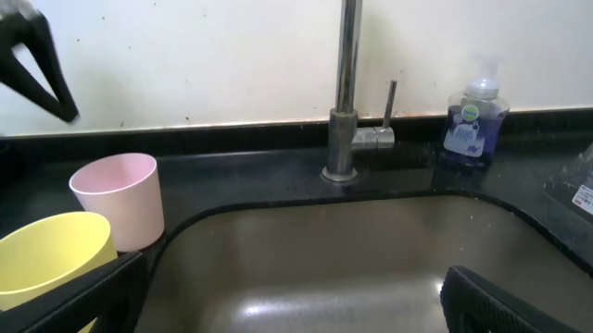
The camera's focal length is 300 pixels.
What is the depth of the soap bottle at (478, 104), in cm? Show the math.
Real size ≈ 15.9 cm
Edge pixels: (467, 166), (486, 62)
Size in the image = √((486 − 467)² + (166 − 62)²) = 106 px
Depth = focal length × real size / size in the image = 300 × 15.9 / 106 = 45.0 cm
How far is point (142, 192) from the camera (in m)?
0.291
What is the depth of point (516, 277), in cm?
37.8
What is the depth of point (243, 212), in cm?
39.4
